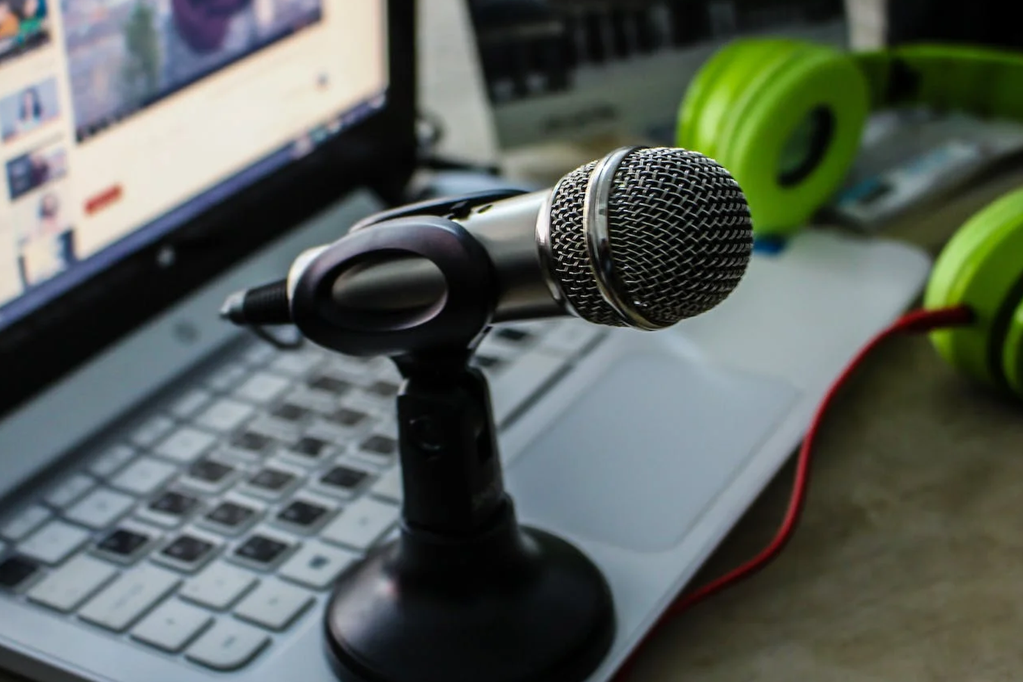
Q1. For my lab report, what is the width of the green ear cup at x=772, y=123? (in millimeters) Just the number.
A1. 78

Q2. For my lab report, what is the width of the microphone clip at x=400, y=315? (in millimeters) Just the number.
A2. 38

Q3. For my lab report, what is the width of the microphone mesh head at x=654, y=237? (in millimeters) Just the number.
A3. 52

